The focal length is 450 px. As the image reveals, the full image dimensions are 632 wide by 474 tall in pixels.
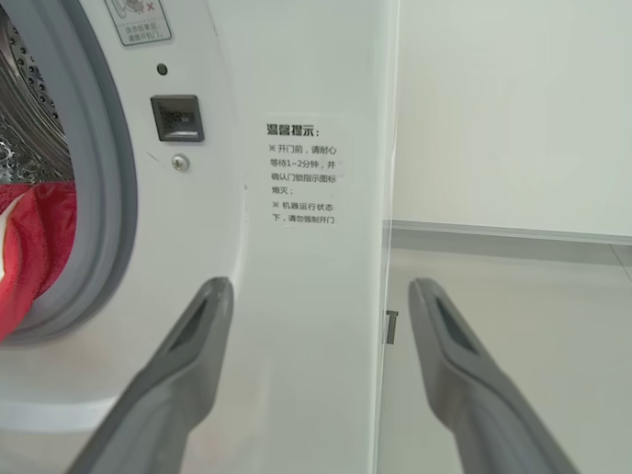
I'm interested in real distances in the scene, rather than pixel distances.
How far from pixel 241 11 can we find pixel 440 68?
669 mm

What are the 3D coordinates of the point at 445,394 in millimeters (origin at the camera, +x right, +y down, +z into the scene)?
(25, 31, 86)

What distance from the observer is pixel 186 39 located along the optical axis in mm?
201

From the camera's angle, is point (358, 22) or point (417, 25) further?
point (417, 25)

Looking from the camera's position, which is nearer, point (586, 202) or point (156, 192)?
point (156, 192)

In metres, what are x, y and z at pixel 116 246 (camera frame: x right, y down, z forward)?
(-0.117, 0.005, 0.259)

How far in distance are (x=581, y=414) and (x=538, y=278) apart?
33.5 centimetres

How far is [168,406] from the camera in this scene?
73 millimetres

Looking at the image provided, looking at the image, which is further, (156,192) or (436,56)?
(436,56)

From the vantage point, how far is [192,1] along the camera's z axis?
19.3 cm

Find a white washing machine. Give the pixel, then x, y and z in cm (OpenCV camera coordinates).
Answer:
(303,30), at (-0.5, -7.7, 17.6)

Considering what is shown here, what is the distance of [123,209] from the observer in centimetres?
24.7

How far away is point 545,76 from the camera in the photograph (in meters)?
0.75

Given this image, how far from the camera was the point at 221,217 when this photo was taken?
0.778 ft

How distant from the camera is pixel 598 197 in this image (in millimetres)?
830

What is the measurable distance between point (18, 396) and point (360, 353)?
0.30 meters

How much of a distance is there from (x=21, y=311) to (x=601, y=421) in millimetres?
692

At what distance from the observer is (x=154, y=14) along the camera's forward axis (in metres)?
0.20

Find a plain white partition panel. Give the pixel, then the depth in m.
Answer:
[588, 76], 0.744 m
